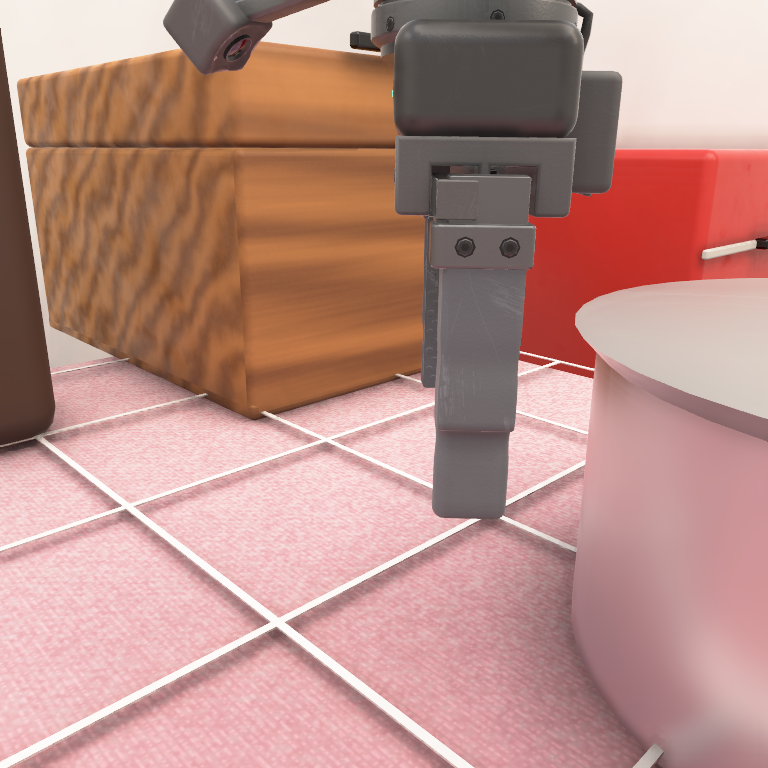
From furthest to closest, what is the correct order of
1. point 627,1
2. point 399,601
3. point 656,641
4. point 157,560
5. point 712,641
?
point 627,1 → point 157,560 → point 399,601 → point 656,641 → point 712,641

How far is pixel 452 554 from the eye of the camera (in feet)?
1.269

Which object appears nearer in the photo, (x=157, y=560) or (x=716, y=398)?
(x=716, y=398)

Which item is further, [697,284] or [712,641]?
[697,284]

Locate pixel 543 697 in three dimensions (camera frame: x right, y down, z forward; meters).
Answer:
(0.063, 0.125, 0.286)

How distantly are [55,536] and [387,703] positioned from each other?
0.229 m

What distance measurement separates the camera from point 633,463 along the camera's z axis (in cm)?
25.2

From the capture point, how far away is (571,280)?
103.2 cm

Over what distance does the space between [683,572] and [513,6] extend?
0.179 m

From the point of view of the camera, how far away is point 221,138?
521 mm

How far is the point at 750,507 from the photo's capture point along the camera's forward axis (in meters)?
0.208

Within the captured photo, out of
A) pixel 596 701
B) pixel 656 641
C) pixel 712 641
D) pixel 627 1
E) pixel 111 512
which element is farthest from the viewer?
pixel 627 1

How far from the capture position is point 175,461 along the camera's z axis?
0.501 m

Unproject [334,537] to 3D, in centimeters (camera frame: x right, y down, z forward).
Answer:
(-2.8, 8.6, 40.3)

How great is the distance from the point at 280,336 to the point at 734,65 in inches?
39.79

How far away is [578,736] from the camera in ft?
0.876

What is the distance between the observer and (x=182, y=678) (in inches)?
11.63

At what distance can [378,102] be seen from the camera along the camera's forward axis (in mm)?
586

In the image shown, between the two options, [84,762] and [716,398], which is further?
[84,762]

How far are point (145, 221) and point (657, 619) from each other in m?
0.540

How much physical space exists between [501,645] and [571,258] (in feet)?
2.613

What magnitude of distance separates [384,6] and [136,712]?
0.867 ft

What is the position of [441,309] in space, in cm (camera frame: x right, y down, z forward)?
(1.5, -1.9, 18.5)
